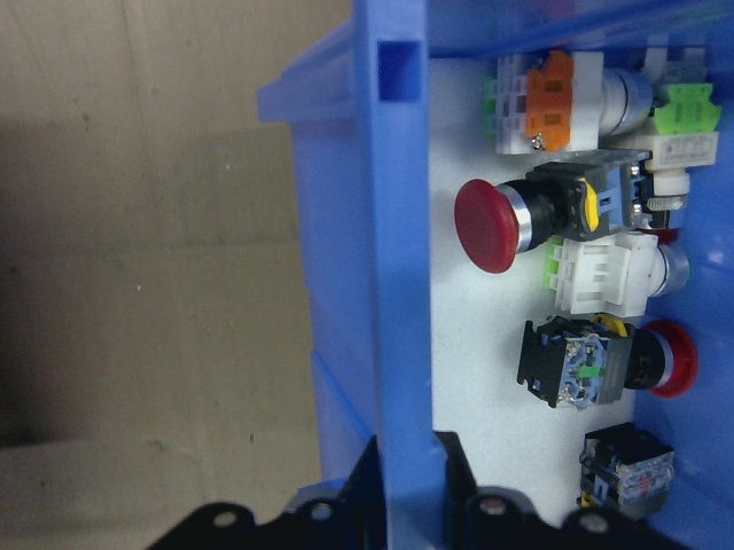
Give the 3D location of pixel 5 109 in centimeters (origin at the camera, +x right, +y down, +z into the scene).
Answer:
(-19.4, -8.7, 27.9)

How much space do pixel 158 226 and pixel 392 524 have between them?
0.243m

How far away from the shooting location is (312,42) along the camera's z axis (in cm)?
28.0

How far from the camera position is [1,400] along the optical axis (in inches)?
12.91

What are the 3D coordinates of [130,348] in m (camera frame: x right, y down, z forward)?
(-0.147, 0.046, 0.324)

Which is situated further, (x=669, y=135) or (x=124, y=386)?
(x=124, y=386)

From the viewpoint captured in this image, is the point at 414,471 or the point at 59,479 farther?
the point at 59,479

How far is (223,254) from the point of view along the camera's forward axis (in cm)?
31.1

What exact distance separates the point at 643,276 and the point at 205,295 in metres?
0.238

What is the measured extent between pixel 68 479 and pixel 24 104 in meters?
0.236

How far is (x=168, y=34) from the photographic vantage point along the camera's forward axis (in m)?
0.275

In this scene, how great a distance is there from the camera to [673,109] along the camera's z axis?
239 millimetres

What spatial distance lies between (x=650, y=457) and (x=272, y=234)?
0.248 meters

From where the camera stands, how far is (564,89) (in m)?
0.221

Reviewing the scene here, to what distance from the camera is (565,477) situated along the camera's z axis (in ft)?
1.066

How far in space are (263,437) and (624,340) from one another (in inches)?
8.93

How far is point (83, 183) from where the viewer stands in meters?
0.293

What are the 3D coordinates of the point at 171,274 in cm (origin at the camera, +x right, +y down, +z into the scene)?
(-11.8, 0.0, 31.2)

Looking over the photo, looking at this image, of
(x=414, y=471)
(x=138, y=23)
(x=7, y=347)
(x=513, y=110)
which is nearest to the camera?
(x=414, y=471)

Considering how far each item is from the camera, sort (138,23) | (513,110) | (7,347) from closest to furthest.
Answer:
(513,110), (138,23), (7,347)

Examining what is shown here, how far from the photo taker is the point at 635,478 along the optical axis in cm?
29.5

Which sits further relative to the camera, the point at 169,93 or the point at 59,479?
the point at 59,479

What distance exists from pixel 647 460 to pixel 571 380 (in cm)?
8.2
